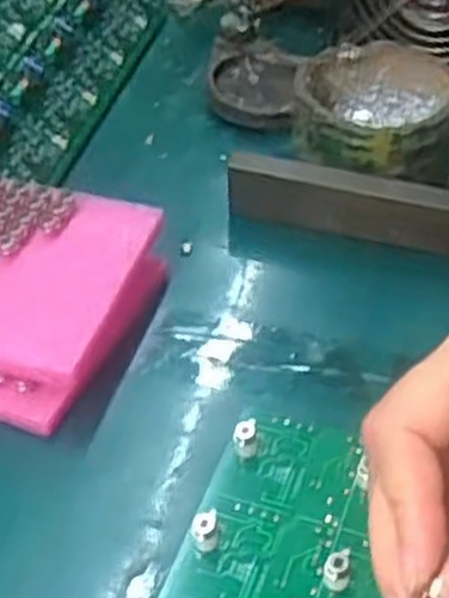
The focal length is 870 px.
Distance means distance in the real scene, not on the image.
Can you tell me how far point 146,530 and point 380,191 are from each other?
21.2 centimetres

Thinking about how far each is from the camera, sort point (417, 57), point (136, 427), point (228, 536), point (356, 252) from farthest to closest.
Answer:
point (417, 57)
point (356, 252)
point (136, 427)
point (228, 536)

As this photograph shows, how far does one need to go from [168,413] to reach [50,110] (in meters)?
0.21

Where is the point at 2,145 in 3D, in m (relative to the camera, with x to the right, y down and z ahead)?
(-0.114, -0.078, 0.472)

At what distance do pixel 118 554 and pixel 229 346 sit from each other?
11.9cm

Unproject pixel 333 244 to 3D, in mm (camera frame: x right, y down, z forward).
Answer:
(59, -29, 467)

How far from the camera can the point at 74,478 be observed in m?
0.36

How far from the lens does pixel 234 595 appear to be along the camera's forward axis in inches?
12.02

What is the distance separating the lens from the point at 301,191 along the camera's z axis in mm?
458

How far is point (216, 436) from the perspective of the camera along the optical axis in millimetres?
370

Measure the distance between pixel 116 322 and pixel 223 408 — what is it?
2.37 inches

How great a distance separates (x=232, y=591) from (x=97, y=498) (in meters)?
0.07

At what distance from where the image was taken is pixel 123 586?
320 millimetres

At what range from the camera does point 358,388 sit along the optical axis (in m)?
0.39

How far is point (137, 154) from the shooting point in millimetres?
514

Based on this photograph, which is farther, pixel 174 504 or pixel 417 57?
pixel 417 57

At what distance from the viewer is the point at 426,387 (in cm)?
22.4

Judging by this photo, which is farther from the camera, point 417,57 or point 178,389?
point 417,57

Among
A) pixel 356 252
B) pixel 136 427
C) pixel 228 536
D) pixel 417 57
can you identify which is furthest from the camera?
pixel 417 57

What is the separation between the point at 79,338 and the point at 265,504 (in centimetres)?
10.6

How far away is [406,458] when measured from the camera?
21.7cm

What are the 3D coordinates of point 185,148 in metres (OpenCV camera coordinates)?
(-0.022, -0.086, 0.523)
